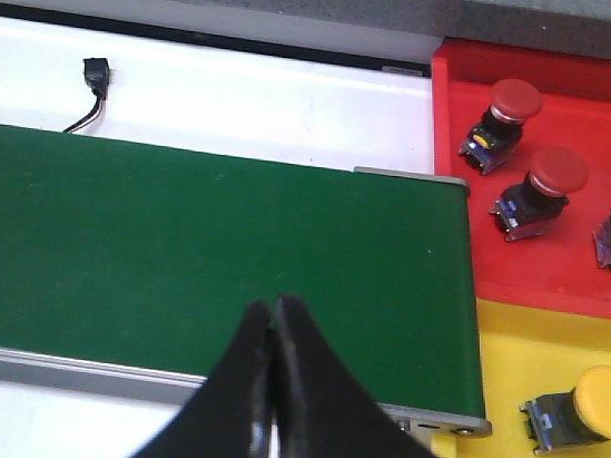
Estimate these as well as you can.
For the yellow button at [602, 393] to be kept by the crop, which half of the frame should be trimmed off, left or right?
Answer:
left
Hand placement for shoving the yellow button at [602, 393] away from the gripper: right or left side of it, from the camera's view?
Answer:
left
